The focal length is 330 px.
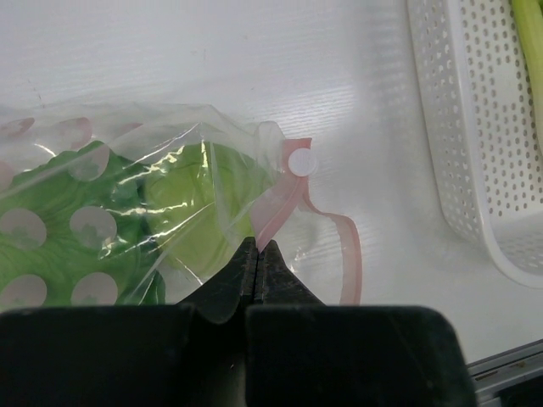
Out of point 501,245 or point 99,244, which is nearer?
point 99,244

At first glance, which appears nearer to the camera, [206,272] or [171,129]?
[206,272]

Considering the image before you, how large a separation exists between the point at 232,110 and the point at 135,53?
3.62 inches

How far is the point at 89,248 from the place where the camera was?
0.22 metres

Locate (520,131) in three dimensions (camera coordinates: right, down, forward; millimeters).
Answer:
(256, -80, 341)

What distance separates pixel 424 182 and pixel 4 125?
0.37 metres

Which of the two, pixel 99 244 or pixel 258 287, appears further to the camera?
pixel 99 244

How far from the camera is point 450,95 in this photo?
0.831 feet

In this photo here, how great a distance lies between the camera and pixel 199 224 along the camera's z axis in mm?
248

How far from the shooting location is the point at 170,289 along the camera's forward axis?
274 millimetres

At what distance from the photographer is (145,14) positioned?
0.27 metres

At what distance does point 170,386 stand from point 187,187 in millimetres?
227

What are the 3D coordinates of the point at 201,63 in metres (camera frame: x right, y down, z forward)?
(-0.062, -0.125, 0.284)

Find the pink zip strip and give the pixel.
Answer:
(284,199)

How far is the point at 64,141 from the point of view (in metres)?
0.26

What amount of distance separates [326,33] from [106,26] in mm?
187

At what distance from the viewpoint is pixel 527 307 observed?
1.236 ft

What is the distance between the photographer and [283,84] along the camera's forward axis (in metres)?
0.30
